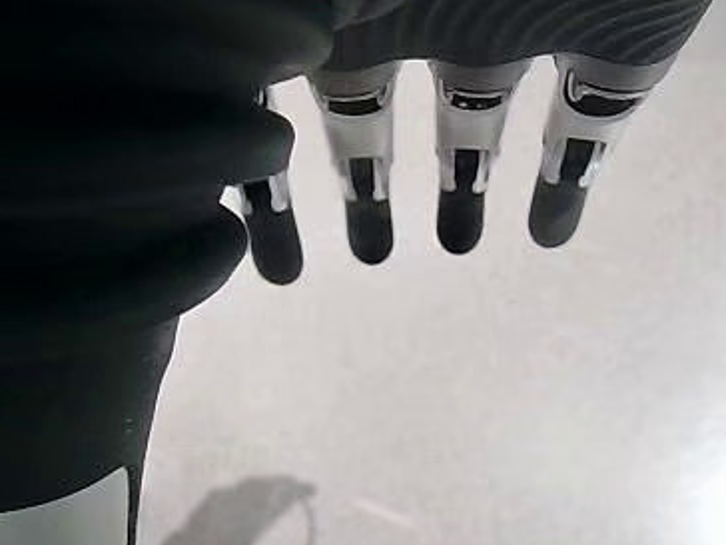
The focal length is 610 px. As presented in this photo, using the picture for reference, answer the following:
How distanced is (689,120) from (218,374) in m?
0.462

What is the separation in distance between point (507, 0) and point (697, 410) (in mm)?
448

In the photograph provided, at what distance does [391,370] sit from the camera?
20.35 inches

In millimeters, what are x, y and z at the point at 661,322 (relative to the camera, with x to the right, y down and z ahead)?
(236, 39, 467)

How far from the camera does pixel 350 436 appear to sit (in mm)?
509

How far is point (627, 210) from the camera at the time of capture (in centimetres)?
50.3

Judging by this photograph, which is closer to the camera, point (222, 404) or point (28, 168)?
point (28, 168)

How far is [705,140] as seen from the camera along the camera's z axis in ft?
1.657

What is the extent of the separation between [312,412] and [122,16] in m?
0.498

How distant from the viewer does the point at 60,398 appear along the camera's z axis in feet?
0.183

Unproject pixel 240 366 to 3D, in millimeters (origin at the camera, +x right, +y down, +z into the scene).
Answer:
(-109, 85, 555)

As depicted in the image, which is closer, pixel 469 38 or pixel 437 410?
pixel 469 38

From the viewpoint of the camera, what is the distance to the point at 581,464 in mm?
449

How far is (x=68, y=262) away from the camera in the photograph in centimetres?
5.2

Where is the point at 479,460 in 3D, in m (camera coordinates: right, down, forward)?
(0.093, 0.150, 0.472)

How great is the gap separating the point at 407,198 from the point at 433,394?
0.179 metres

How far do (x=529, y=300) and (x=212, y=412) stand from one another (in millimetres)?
293

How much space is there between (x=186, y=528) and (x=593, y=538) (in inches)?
13.19

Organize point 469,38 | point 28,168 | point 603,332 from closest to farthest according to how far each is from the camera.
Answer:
point 28,168, point 469,38, point 603,332

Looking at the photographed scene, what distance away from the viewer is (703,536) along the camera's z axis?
0.410 meters

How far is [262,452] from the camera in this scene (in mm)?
524

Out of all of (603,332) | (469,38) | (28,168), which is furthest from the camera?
(603,332)

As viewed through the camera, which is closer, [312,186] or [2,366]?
[2,366]
